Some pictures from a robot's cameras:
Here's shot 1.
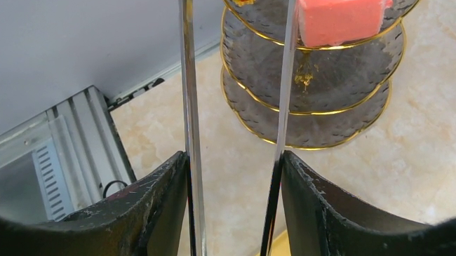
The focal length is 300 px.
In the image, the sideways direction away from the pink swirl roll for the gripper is left.
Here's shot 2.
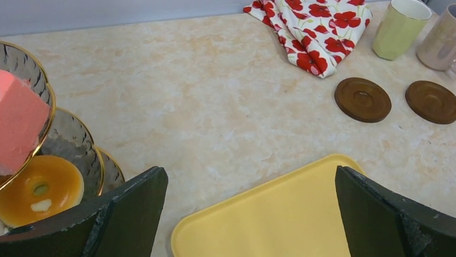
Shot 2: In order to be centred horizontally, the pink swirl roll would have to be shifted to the right.
